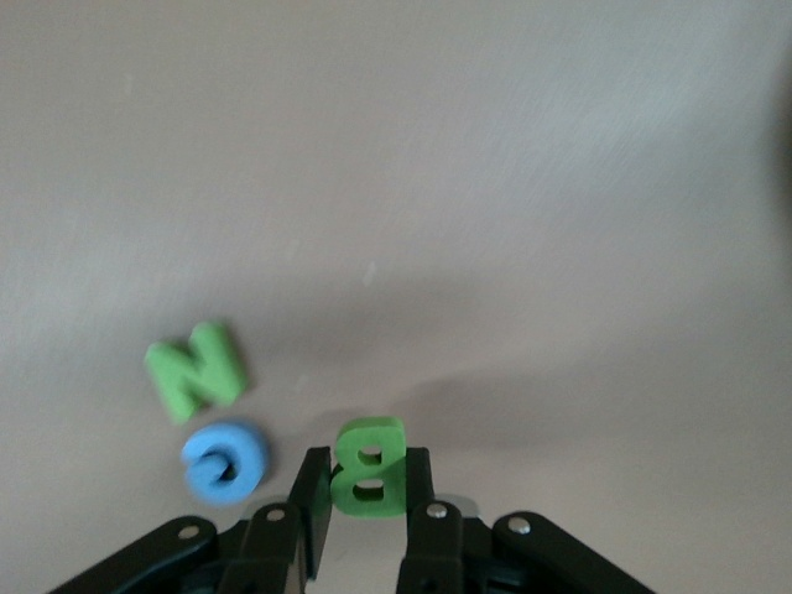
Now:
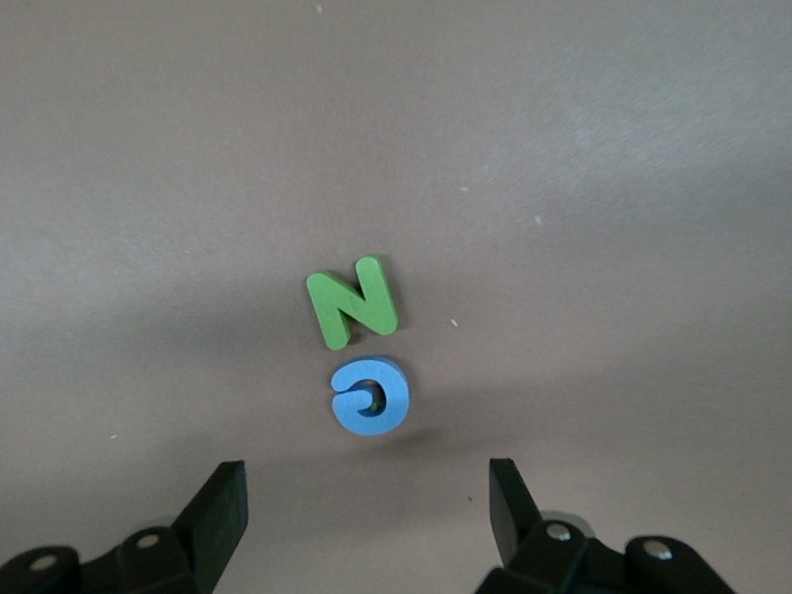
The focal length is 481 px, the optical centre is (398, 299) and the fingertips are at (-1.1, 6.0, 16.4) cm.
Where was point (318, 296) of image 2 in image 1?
[158, 370]
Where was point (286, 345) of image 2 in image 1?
[133, 421]
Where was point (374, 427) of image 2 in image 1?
[228, 496]
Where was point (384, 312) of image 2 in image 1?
[228, 379]
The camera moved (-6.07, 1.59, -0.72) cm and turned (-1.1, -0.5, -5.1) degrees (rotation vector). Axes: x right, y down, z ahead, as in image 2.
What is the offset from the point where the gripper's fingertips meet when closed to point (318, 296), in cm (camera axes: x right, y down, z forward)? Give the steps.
In image 1: (158, 370)
Lens distortion: small
Corrected for the turn = (158, 370) rotated by (1.1, 0.5, 5.1) degrees = (159, 339)
Parallax in x = 159 − 318 = -159 px
Pixels from centre = 159 − 398 = -239 px
Depth = (focal length × move right − pixels from centre × move ahead) ÷ parallax = (481 × (-6.07) − (-239) × (-0.72)) ÷ (-159) = (-2919.67 − 172.08) ÷ (-159) = -3091.75 ÷ (-159) = 19.4 cm
Right of the camera = (x − centre x) × depth ÷ focal length = (318 − 398) × 19.4 ÷ 481 = -3.2 cm
Down from the camera = (y − centre y) × depth ÷ focal length = (296 − 299) × 19.4 ÷ 481 = -0.1 cm
From the fingertips = (right, down, depth) − fingertips = (-3.2, -0.1, 19.4) − (-1.1, 6.0, 16.4) = (-2.1, -6.1, 3.0) cm
Between the fingers? no
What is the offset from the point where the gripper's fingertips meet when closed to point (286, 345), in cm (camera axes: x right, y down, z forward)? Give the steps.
In image 1: (133, 421)
Lens distortion: small
Corrected for the turn = (133, 421) rotated by (1.1, 0.5, 5.1) degrees = (130, 387)
Parallax in x = 130 − 286 = -156 px
Pixels from centre = 130 − 398 = -268 px
Depth = (focal length × move right − pixels from centre × move ahead) ÷ parallax = (481 × (-6.07) − (-268) × (-0.72)) ÷ (-156) = (-2919.67 − 192.96) ÷ (-156) = -3112.63 ÷ (-156) = 20.0 cm
Right of the camera = (x − centre x) × depth ÷ focal length = (286 − 398) × 20.0 ÷ 481 = -4.7 cm
Down from the camera = (y − centre y) × depth ÷ focal length = (345 − 299) × 20.0 ÷ 481 = 1.9 cm
From the fingertips = (right, down, depth) − fingertips = (-4.7, 1.9, 20.0) − (-1.1, 6.0, 16.4) = (-3.6, -4.1, 3.6) cm
Between the fingers? no
